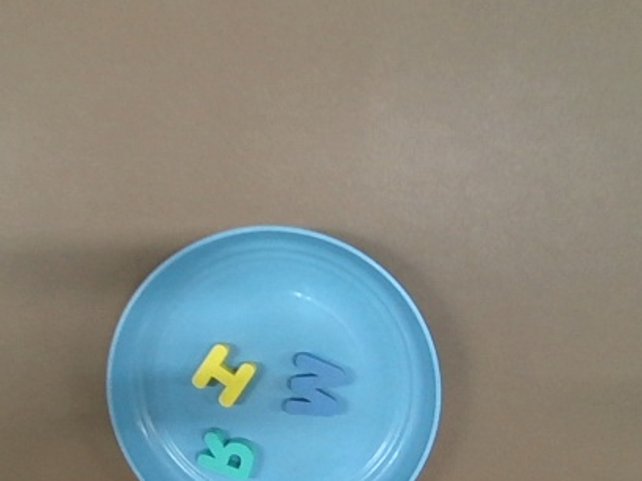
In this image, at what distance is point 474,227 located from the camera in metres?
0.368

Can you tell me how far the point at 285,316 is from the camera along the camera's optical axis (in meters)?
0.367

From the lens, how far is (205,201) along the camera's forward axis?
1.218 feet

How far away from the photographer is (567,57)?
14.29 inches

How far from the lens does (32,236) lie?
0.375 metres

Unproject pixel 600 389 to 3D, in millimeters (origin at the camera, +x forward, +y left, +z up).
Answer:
(369, -165, -89)

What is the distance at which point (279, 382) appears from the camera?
1.208 feet

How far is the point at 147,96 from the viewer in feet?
1.213

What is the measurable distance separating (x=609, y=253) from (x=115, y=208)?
29.6 cm

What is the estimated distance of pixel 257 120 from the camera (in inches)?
14.52

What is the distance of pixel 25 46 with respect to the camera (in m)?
0.370

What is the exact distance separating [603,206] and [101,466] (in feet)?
1.144

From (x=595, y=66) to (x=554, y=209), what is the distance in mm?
82

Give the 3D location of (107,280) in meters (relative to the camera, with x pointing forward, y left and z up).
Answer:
(0.375, 0.135, -0.025)

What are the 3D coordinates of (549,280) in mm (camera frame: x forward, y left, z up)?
(367, -133, -24)

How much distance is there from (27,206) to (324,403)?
0.224 m

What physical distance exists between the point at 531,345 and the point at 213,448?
203 millimetres

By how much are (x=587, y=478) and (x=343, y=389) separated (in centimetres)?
15.8
